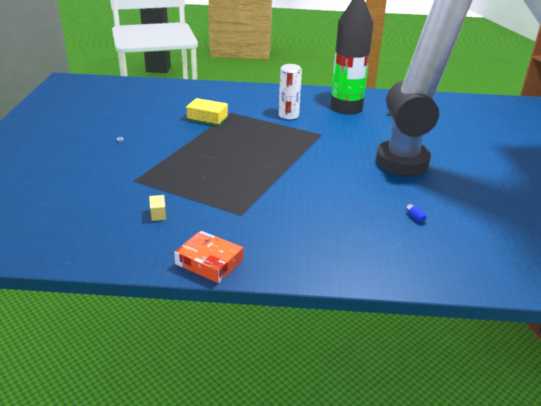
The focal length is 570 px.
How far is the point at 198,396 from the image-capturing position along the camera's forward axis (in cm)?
171.0

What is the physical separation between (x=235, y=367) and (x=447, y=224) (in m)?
0.970

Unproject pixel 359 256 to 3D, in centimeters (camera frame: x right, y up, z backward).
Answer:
(15.7, -9.4, -100.5)

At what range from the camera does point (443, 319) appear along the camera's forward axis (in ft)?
6.608

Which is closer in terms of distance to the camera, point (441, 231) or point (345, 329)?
point (441, 231)

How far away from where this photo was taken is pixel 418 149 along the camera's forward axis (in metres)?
1.243

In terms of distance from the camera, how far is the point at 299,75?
141.6 centimetres

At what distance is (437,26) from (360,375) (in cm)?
112.6

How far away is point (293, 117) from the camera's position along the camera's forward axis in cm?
146.7

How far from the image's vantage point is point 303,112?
1.516 metres

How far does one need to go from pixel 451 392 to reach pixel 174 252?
1.180 meters

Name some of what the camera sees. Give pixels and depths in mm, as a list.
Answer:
- block (157, 208): 1065 mm
- box (209, 256): 948 mm
- sponge (207, 112): 1417 mm
- plug (416, 213): 1093 mm

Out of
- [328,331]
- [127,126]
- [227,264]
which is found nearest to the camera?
[227,264]

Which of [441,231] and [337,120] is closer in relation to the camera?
[441,231]

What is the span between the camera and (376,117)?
150.4cm

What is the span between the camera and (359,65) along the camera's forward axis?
4.730 feet

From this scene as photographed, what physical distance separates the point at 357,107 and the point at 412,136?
335mm

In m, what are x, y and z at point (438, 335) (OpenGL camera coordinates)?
(0.576, -0.454, -1.948)
